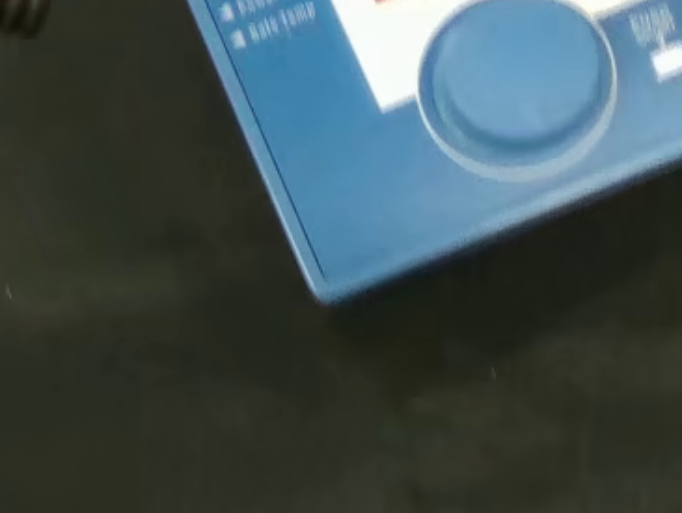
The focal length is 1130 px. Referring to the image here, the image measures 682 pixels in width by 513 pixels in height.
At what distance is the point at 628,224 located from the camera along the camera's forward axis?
0.856 ft

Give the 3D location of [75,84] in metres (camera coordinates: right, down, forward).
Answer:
(-0.072, -0.046, 0.303)

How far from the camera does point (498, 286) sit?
0.26m

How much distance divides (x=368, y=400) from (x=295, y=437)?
0.02 m

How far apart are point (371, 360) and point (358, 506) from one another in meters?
0.03

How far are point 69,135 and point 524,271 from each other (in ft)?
0.41

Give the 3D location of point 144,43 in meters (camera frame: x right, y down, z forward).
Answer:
(-0.053, -0.058, 0.307)

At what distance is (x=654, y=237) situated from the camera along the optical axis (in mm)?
259

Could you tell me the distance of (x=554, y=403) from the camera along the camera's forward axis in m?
0.24

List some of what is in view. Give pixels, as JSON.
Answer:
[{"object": "heater", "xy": [409, 172]}]

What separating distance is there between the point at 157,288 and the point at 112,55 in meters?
0.07

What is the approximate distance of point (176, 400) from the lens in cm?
25.8

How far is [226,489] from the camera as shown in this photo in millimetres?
247

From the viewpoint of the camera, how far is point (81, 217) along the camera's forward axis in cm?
28.4

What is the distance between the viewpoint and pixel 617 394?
244 mm
